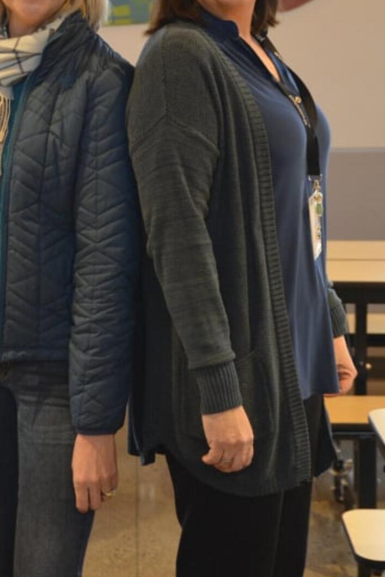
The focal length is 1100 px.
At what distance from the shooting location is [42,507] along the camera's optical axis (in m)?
1.55

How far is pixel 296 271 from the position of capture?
1520mm

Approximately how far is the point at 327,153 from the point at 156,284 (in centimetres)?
36

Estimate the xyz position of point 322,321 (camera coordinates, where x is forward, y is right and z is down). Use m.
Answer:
(1.62, 0.19, 0.05)

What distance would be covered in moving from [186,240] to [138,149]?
141 millimetres

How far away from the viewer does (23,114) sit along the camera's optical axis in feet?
5.00

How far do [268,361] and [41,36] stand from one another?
550 mm

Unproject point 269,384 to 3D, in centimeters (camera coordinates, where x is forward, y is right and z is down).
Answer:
(147, 10, 13)

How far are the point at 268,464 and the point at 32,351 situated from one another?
1.16 ft

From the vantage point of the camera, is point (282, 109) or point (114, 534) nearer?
point (282, 109)

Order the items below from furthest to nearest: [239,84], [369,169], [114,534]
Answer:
[369,169]
[114,534]
[239,84]

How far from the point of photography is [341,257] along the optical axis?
3.86m

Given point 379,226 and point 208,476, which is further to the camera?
point 379,226

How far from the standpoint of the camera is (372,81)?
5.29 meters

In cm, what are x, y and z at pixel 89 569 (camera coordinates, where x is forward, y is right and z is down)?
(297, -28, 75)

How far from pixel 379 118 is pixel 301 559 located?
3.87m

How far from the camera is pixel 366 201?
541 cm

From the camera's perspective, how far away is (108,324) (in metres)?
1.48

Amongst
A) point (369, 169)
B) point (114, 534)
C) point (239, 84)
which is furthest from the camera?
point (369, 169)

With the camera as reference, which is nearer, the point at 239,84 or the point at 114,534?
the point at 239,84

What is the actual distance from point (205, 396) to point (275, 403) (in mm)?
105

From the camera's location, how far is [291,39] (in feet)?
17.3

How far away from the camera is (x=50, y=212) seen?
1.50 m
